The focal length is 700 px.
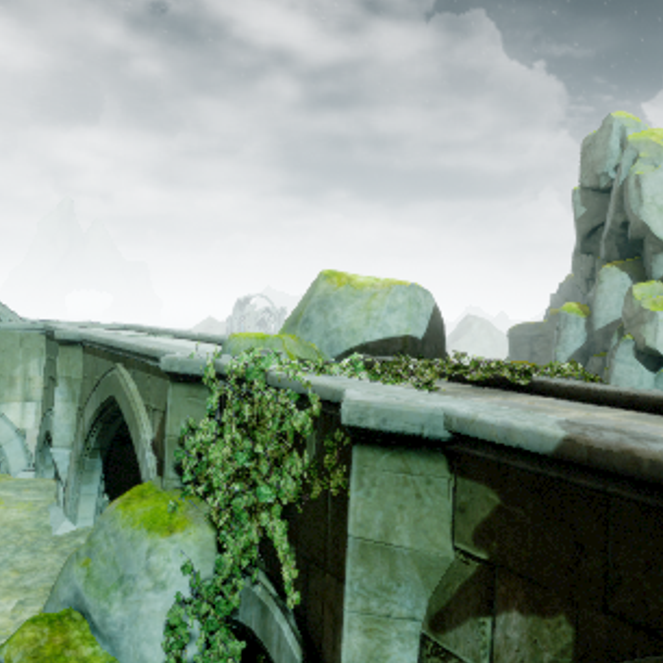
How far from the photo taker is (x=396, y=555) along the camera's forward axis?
5.98 meters

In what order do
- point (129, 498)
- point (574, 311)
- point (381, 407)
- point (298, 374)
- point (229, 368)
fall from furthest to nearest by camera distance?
point (574, 311) > point (129, 498) > point (229, 368) > point (298, 374) > point (381, 407)

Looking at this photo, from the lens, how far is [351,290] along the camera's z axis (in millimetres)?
14015

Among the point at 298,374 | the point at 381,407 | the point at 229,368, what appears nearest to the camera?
the point at 381,407

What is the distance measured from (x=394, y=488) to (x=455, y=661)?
1406 millimetres

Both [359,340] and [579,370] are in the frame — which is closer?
[579,370]

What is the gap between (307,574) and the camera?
25.4ft

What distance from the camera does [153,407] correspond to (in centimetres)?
1282

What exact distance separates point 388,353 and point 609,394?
18.5ft

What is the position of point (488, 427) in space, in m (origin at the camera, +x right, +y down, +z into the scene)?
(1.18, 0.71, 5.22)

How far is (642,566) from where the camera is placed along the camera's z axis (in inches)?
168

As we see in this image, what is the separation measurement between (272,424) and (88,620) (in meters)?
4.02

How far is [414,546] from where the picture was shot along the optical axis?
19.3 feet

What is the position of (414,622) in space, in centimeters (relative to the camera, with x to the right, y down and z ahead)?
(72, 246, 605)

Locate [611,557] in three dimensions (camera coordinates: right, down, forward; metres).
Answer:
(1.78, 1.42, 4.44)

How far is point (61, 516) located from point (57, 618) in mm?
9615

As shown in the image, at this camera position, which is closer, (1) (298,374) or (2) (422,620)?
(2) (422,620)

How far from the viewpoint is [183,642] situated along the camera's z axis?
28.4 ft

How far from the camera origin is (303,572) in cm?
783

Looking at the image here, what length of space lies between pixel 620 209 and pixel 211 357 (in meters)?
38.5

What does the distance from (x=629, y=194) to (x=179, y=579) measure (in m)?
39.4

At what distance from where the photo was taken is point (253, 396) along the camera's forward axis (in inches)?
360
